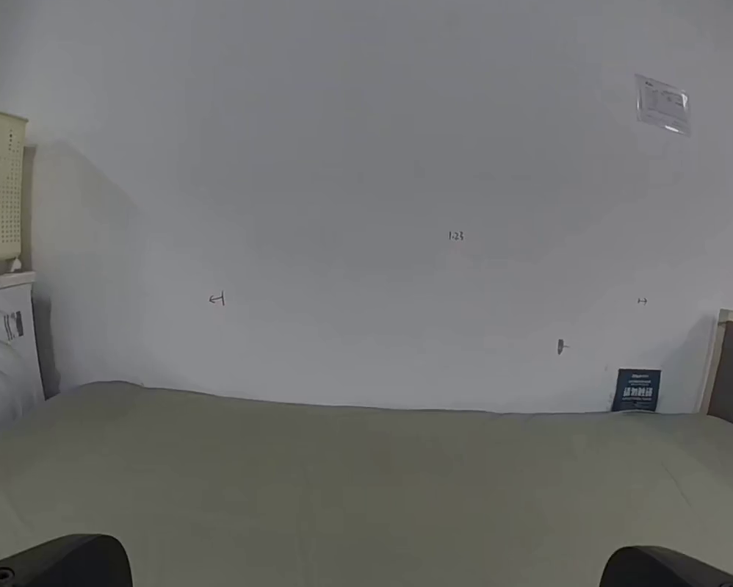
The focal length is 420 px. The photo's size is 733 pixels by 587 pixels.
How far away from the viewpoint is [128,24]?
1.006m

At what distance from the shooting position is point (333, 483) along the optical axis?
665 millimetres

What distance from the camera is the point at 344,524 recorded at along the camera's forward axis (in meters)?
0.553

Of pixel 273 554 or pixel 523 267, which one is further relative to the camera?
pixel 523 267

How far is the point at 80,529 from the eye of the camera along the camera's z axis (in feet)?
1.457

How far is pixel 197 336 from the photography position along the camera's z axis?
110.7 centimetres

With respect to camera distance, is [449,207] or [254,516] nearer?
[254,516]

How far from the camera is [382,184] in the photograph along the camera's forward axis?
1064 millimetres

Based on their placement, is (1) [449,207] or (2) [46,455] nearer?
(2) [46,455]

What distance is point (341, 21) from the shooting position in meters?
1.014

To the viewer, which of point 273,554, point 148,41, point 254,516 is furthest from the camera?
point 148,41

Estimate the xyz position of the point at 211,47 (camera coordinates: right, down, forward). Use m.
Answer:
(-0.433, -0.716, 1.021)

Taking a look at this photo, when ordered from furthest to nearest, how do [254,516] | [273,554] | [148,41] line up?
1. [148,41]
2. [254,516]
3. [273,554]

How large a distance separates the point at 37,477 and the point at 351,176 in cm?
97.7

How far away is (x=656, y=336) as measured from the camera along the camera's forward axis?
1.095 metres

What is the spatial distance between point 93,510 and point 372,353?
2.537 ft

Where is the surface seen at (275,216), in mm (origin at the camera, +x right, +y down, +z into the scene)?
(-239, -206, 1074)

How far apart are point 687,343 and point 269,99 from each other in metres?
1.464

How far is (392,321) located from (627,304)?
0.710 metres

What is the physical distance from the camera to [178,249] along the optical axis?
42.70 inches

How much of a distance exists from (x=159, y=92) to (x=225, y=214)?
43.8 centimetres

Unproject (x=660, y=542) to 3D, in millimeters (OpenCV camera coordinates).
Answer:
(469, 374, 464)

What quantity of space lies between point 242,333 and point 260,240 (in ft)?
0.846
